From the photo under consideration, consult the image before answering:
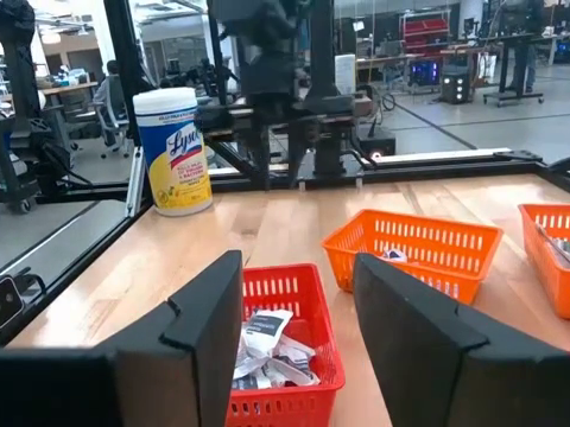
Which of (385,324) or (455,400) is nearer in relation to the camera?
(455,400)

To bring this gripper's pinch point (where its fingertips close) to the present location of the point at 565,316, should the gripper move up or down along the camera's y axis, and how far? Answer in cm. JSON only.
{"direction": "down", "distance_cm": 7.6}

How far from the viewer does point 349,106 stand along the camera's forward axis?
1.485 ft

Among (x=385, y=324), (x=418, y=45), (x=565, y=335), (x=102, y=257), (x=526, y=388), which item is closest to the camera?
(x=526, y=388)

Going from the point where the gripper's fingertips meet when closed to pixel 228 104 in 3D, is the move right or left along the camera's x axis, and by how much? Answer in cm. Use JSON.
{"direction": "left", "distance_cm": 7.0}

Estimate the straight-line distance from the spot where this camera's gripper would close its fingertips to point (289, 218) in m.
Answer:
0.56

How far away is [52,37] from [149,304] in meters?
4.50

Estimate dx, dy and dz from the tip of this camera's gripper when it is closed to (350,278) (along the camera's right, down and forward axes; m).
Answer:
(0.069, 0.053, 0.324)

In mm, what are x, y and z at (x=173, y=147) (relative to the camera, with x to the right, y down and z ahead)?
(-194, -114, 655)

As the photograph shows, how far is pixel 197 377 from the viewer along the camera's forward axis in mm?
63

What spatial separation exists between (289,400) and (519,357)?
0.21 m

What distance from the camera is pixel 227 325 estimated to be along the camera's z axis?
0.08m

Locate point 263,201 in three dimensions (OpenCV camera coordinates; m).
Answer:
(-0.045, -0.025, 0.760)

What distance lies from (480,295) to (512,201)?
31.5 cm

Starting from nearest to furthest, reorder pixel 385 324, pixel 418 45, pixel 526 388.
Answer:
pixel 526 388 < pixel 385 324 < pixel 418 45

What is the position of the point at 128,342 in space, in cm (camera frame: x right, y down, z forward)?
(-2.5, 2.0, 5.9)

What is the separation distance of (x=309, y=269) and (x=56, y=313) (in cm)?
31.4

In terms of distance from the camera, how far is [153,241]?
0.62 metres

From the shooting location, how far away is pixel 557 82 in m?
4.64

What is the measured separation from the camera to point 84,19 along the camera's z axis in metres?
3.88

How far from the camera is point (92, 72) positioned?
403.0cm

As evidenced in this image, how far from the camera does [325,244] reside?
44.1 cm

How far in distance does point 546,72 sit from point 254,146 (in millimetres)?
5314

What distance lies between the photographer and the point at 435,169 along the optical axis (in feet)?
2.65

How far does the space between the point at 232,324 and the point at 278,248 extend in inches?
18.65

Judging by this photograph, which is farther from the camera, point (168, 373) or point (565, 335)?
point (565, 335)

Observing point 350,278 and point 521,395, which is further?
point 350,278
